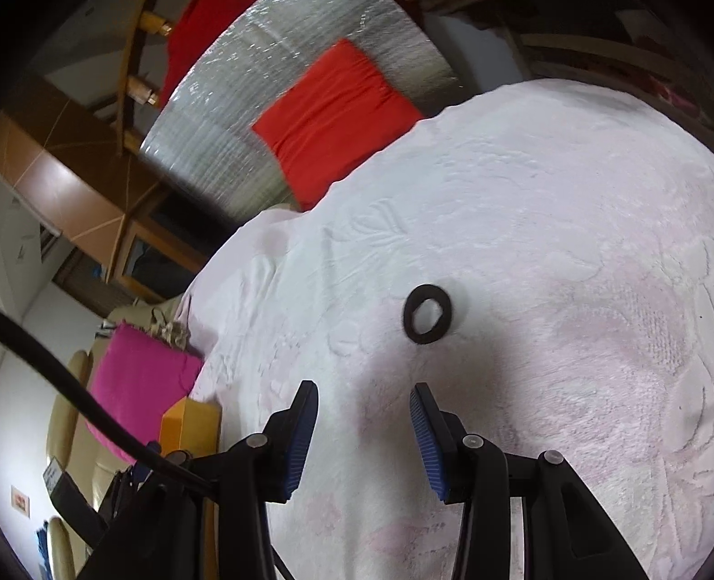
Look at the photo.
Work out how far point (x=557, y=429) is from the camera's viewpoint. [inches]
That's 4.3 in.
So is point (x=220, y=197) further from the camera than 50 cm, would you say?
Yes
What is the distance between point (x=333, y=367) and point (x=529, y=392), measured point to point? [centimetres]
That's roughly 17.1 cm.
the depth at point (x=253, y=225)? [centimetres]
Looks like 64.2 cm.
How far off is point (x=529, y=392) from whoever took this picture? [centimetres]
Looks like 13.3 cm.
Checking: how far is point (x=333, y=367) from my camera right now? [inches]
I'd estimate 9.9 in.
